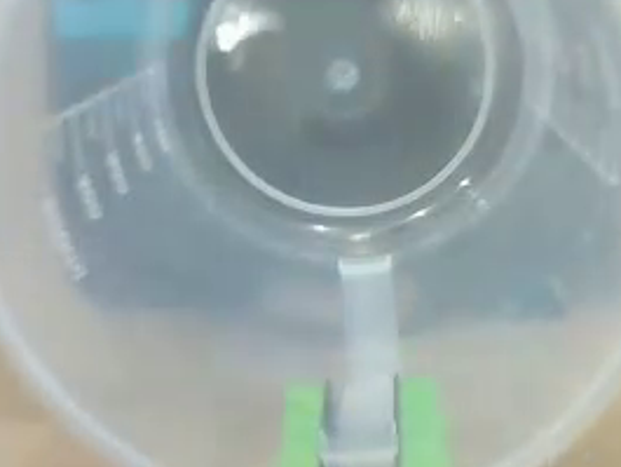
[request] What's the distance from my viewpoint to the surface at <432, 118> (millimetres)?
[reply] 192 mm
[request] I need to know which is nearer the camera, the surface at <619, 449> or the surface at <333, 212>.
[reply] the surface at <333, 212>
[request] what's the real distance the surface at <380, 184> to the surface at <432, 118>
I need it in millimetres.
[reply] 20 mm
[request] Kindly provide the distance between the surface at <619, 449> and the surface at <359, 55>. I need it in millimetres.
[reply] 383 mm
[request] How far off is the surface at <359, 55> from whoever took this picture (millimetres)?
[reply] 188 mm
